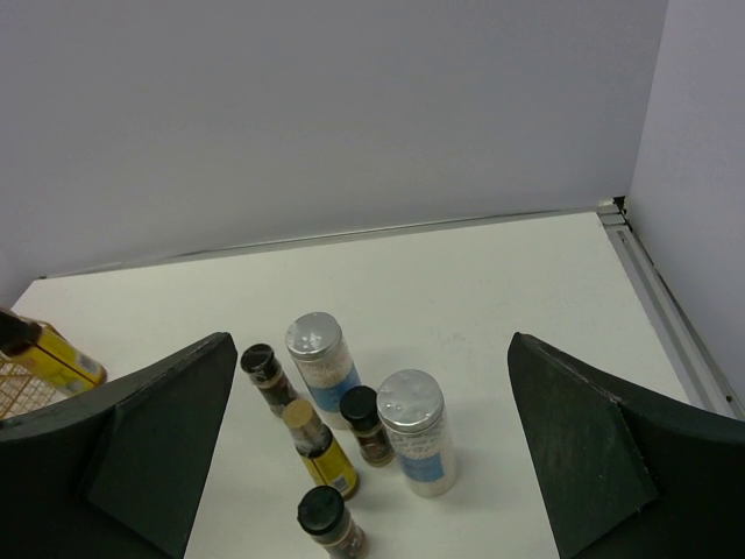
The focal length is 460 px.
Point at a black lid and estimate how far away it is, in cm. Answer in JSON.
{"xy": [321, 506], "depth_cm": 38.5}
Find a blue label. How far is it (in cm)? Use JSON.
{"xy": [425, 471], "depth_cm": 42.9}
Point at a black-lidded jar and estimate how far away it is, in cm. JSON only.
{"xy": [357, 408], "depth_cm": 44.7}
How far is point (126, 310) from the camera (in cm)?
80.8
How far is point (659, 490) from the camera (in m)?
0.07
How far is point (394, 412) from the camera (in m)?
0.39
